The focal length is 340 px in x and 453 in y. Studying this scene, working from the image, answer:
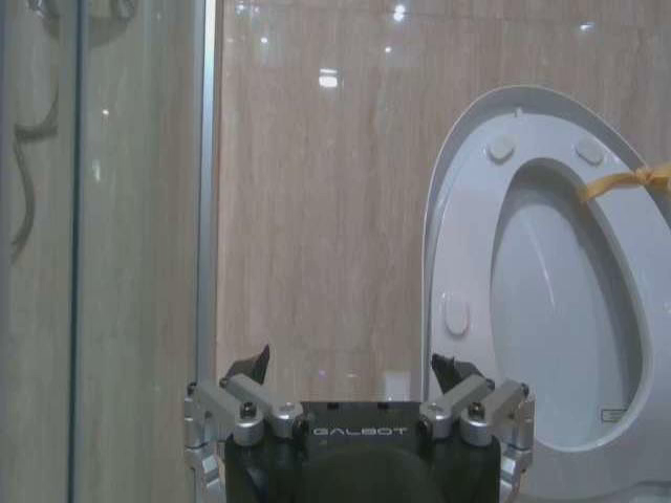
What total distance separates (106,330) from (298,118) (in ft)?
1.60

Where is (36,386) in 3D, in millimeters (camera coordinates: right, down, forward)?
(-322, 105, 370)

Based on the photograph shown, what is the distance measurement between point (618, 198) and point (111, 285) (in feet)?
2.38

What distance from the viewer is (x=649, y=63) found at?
77.7 cm

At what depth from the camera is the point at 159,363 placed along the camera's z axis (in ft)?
2.15

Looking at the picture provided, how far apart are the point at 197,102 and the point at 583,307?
30.06 inches

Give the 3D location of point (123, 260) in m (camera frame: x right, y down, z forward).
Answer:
(-0.315, 0.004, 0.508)

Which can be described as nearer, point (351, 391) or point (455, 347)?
point (455, 347)

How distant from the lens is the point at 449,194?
49.8 centimetres

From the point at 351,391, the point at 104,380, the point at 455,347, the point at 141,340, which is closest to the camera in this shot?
the point at 455,347

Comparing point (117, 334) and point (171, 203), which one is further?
point (171, 203)

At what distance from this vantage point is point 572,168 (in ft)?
1.63

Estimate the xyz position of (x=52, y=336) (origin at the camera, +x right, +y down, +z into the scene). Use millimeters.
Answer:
(-316, 67, 383)

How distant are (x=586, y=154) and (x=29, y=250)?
70.4 cm

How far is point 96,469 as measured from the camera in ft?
1.62

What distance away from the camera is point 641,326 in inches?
17.39

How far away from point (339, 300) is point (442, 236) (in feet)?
1.03

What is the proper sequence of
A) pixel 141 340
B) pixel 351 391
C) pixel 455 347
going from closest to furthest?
pixel 455 347 < pixel 141 340 < pixel 351 391

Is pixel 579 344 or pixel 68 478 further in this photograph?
pixel 579 344

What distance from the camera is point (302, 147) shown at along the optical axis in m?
0.77

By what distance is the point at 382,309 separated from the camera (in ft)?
2.45

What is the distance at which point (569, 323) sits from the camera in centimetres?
50.2

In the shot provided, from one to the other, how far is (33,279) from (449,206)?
500mm
